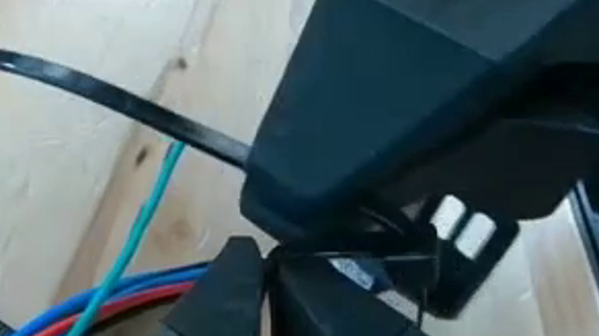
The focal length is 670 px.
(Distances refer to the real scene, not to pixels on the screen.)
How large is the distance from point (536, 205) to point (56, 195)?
0.109m

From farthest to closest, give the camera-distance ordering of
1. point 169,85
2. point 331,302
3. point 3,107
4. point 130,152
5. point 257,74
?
point 257,74, point 169,85, point 130,152, point 3,107, point 331,302

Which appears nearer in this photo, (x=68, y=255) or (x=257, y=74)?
(x=68, y=255)

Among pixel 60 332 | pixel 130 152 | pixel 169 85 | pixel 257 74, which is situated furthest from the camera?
pixel 257 74

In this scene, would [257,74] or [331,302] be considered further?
[257,74]

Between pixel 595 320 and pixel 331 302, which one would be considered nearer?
pixel 331 302

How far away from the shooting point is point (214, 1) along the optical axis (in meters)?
0.255

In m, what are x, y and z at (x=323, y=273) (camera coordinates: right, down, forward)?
(0.003, 0.014, 0.092)

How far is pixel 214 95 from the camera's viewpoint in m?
0.221

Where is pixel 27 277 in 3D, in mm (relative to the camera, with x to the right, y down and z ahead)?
(-59, 24, 139)

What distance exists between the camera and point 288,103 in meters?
0.100

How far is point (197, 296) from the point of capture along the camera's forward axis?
0.081 metres

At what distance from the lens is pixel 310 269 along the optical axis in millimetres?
93

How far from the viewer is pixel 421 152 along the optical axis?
0.103m

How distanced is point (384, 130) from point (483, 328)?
6.75 inches

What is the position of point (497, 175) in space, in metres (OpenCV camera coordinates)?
(0.037, 0.001, 0.136)

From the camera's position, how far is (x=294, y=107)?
10.0 cm

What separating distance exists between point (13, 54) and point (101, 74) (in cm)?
3.1

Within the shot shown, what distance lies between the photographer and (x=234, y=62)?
240mm

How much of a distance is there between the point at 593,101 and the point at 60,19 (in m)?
0.143

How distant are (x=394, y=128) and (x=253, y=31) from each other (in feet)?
0.567

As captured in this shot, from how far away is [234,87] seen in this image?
232 mm

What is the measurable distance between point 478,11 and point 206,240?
10.3cm
